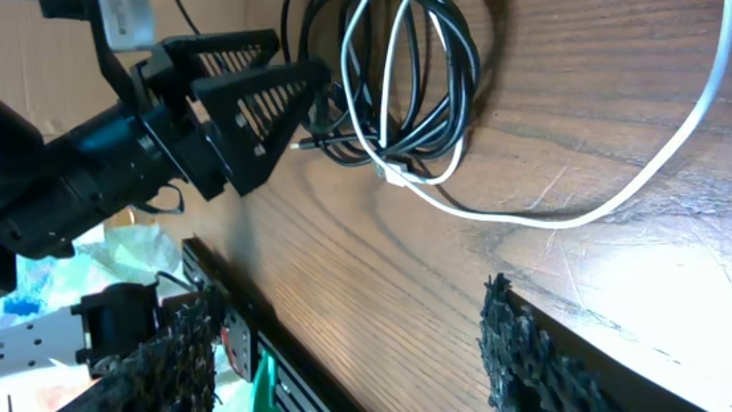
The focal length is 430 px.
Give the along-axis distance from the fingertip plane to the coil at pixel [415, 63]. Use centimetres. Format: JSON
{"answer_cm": 17.1}

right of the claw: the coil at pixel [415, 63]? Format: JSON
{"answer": true}

